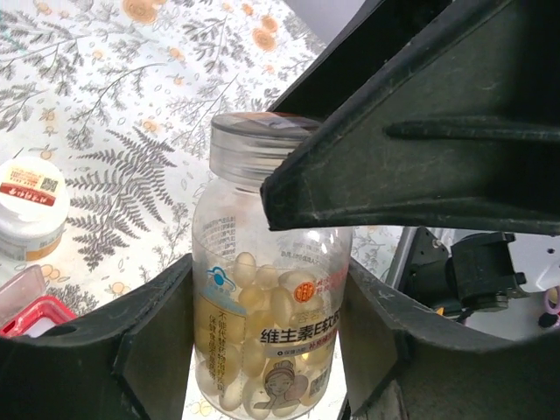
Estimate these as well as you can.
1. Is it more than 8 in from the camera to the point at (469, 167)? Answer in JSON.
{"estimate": false}
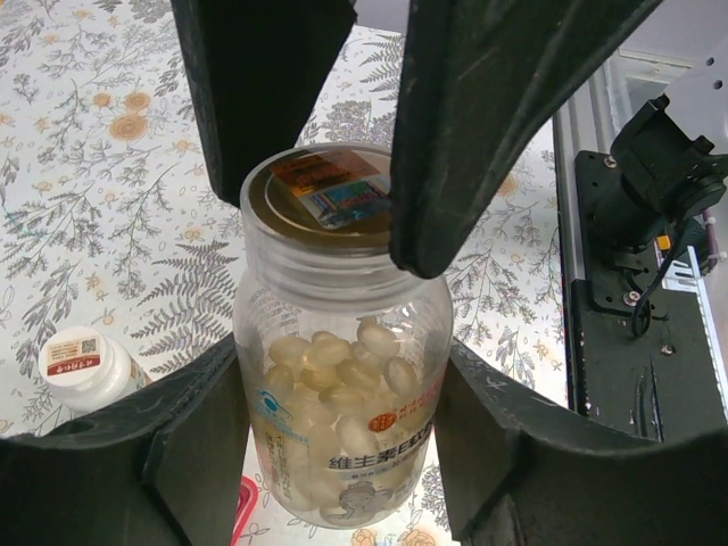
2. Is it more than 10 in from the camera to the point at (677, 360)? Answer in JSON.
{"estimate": true}
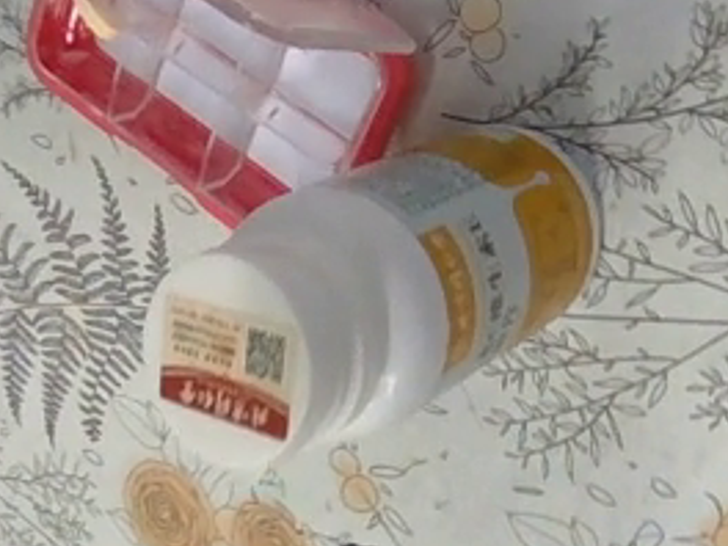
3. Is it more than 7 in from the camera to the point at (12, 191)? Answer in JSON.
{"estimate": true}
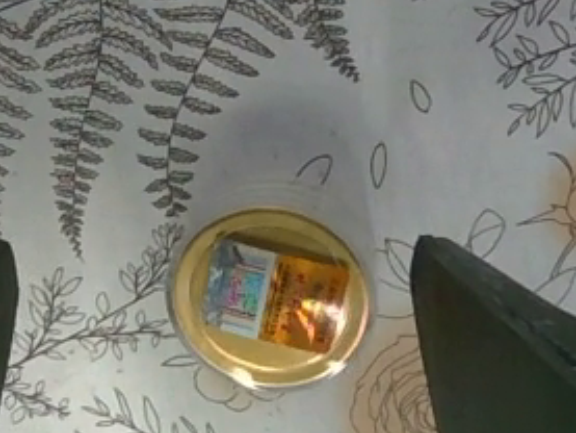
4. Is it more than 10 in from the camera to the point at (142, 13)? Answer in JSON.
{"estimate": false}
